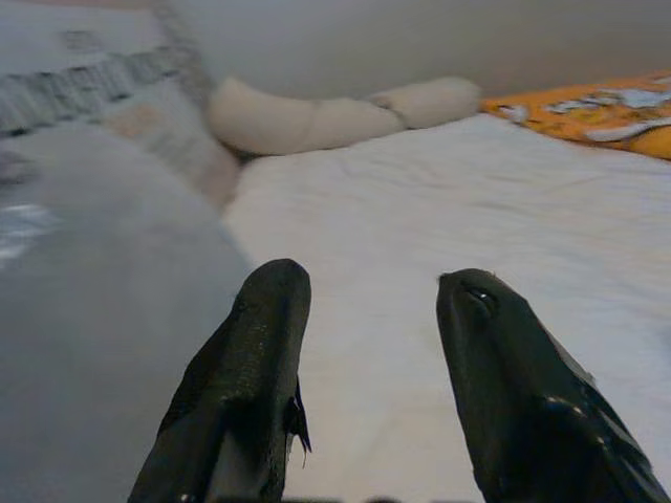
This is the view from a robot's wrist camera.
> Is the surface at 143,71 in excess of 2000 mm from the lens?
no
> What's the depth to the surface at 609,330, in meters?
0.412 m
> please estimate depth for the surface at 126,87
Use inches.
27.8 in
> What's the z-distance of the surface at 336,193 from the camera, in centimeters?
85.2 cm
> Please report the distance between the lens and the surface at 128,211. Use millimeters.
329 mm
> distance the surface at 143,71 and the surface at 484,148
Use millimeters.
714 mm
